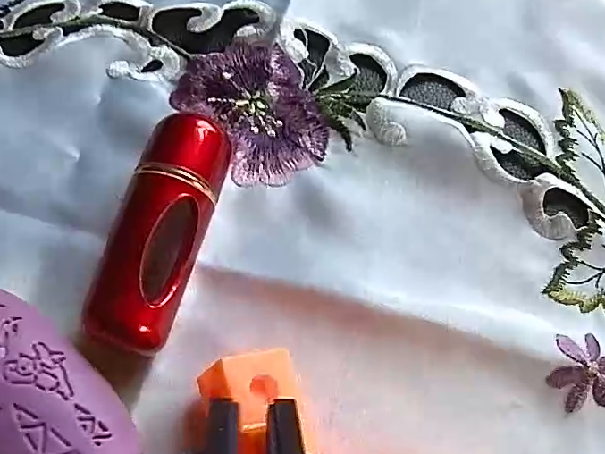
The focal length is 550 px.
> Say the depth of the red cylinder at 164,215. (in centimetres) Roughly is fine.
Around 15 centimetres.
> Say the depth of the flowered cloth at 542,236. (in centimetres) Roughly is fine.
Around 17 centimetres.
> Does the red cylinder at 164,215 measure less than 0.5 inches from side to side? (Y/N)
N.
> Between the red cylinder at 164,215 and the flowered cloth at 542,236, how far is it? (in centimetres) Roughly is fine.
Around 13 centimetres.
